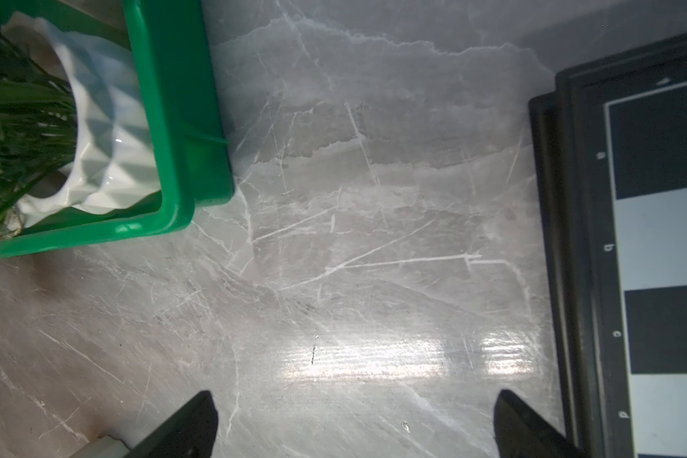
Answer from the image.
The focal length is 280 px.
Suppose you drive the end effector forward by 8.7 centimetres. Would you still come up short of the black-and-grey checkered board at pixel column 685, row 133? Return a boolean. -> false
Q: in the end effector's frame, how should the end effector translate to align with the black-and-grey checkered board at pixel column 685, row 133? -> right 12.2 centimetres / up 7.6 centimetres
